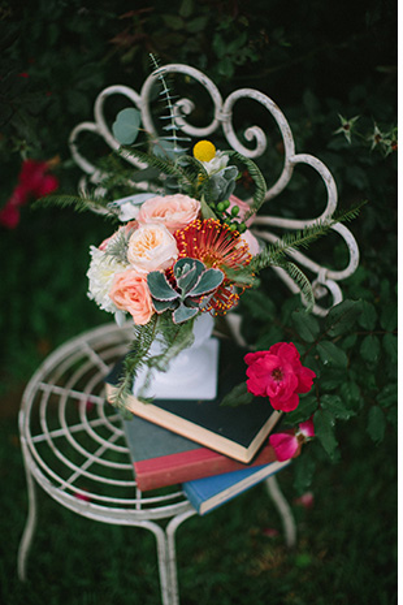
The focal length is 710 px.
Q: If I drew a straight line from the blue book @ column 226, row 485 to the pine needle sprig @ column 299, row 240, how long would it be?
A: 30.9 cm
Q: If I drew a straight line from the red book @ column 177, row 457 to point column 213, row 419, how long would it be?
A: 6.2 cm
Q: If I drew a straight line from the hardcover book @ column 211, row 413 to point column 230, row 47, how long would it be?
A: 45.2 cm
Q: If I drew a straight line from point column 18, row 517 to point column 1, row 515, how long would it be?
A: 3.0 cm
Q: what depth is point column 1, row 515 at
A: 117.3 cm
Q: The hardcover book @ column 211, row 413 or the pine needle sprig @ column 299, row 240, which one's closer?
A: The pine needle sprig
